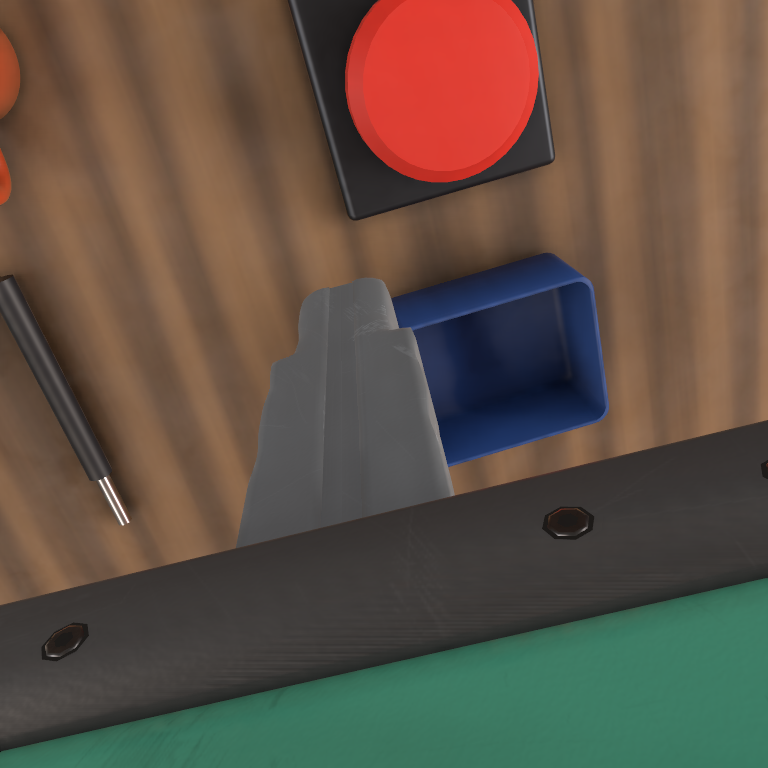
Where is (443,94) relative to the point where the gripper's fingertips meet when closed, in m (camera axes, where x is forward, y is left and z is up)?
(0.182, -0.038, 0.131)

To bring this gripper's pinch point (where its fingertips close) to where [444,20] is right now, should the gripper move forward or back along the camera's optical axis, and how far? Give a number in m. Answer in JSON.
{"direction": "forward", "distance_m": 0.169}

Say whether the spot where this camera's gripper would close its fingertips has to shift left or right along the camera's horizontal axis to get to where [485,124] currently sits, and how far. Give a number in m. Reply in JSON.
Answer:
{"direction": "right", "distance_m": 0.060}

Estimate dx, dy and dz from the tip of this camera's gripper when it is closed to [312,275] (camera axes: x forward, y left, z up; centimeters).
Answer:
(27.2, 3.7, 5.4)

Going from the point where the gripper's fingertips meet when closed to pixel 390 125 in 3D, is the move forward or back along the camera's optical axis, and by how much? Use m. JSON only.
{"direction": "forward", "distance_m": 0.186}

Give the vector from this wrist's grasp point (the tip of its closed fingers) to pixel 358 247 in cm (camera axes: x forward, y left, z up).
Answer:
(26.9, 0.8, 7.1)

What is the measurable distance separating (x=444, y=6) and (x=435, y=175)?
80 millimetres

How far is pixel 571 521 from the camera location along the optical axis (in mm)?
68

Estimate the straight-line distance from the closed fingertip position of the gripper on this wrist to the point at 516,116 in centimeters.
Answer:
24.3

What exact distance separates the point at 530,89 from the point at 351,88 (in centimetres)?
9.2

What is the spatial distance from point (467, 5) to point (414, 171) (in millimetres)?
82

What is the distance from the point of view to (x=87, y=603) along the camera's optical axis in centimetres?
7.6

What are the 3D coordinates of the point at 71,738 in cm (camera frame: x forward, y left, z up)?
(6.1, 2.6, -3.0)

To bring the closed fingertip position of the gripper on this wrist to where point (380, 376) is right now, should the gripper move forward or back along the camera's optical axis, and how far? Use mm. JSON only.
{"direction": "back", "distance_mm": 57}

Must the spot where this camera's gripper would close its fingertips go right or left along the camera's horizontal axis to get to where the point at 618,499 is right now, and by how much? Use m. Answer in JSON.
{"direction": "right", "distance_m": 0.030}

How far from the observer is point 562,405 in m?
0.486

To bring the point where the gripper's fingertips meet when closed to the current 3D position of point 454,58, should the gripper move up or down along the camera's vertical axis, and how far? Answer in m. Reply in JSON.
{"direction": "up", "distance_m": 0.147}

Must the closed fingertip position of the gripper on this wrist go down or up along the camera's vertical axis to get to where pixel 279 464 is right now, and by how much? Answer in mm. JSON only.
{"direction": "down", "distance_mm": 27}

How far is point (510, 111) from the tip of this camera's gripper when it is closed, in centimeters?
24.1

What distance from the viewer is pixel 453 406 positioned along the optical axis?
508 millimetres
